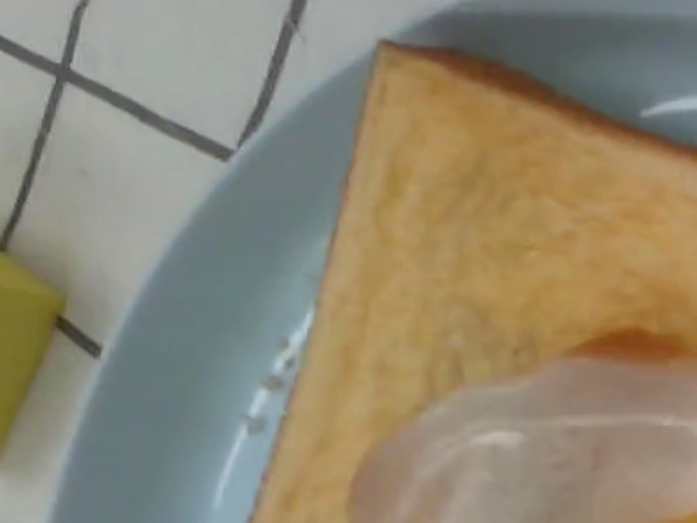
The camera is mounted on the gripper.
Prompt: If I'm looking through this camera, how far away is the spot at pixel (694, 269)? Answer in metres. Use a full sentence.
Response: The camera sees the spot at pixel (694, 269) at a depth of 0.180 m.

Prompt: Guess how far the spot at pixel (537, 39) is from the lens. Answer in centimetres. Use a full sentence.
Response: The range from the camera to the spot at pixel (537, 39) is 21.4 cm.

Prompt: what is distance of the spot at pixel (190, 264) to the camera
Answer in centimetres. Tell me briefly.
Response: The depth of the spot at pixel (190, 264) is 24.5 cm.

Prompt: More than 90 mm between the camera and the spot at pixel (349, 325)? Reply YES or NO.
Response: YES.

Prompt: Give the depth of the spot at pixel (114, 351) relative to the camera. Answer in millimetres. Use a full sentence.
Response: The distance between the lens and the spot at pixel (114, 351) is 247 mm.

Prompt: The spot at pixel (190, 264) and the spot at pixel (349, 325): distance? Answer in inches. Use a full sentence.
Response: The direct distance between the spot at pixel (190, 264) and the spot at pixel (349, 325) works out to 1.7 in.

